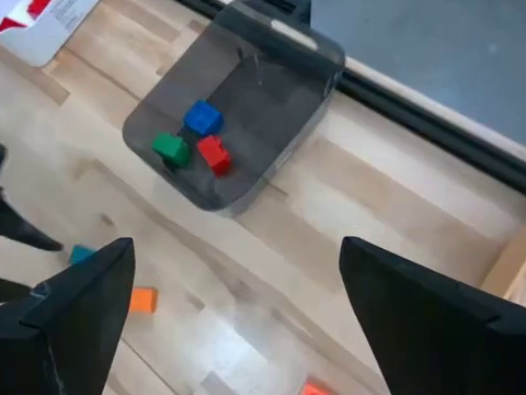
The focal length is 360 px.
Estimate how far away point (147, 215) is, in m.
0.412
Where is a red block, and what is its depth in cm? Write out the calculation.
Position in the image: (209, 146)
Endpoints: (206, 138), (226, 172)
Size in pixels = √((226 - 206)² + (172 - 138)²) = 39 px
Real size ≈ 4.3 cm
Depth = focal length · real size / size in pixels = 360 · 4.3 / 39 = 39.7 cm
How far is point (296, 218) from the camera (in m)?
0.373
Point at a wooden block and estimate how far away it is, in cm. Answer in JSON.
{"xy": [144, 296], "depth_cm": 37.7}
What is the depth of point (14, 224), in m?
0.303
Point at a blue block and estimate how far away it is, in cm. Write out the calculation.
Position in the image: (203, 119)
Endpoints: (190, 109), (219, 129)
Size in pixels = √((219 - 190)² + (129 - 109)²) = 35 px
Real size ≈ 3.9 cm
Depth = focal length · real size / size in pixels = 360 · 3.9 / 35 = 40.1 cm
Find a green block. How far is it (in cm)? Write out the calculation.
Position in the image: (171, 147)
Endpoints: (155, 139), (190, 157)
Size in pixels = √((190 - 155)² + (157 - 139)²) = 39 px
Real size ≈ 4.4 cm
Depth = focal length · real size / size in pixels = 360 · 4.4 / 39 = 40.6 cm
